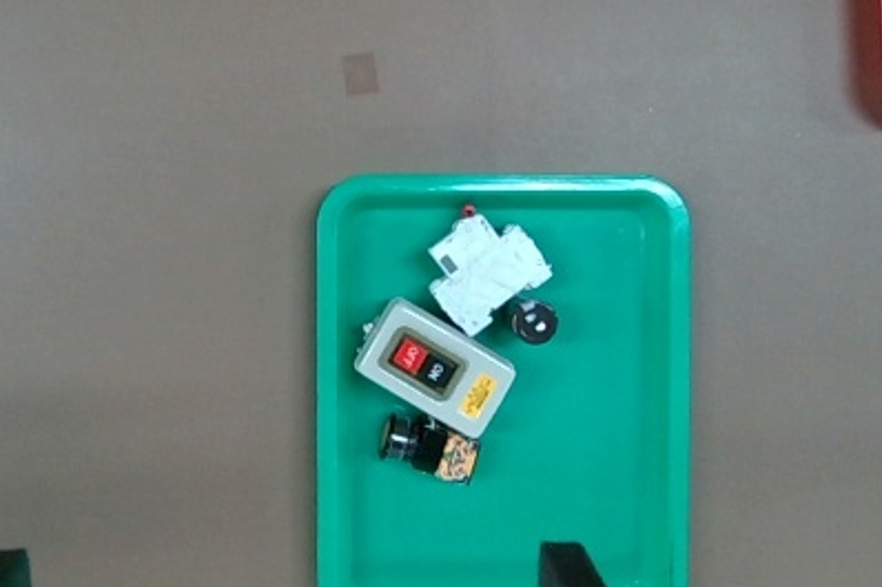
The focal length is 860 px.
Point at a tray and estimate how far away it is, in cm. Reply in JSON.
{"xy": [428, 559], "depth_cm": 63.1}
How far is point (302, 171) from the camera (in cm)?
62.7
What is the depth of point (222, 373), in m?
0.629
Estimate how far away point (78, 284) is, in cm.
62.6
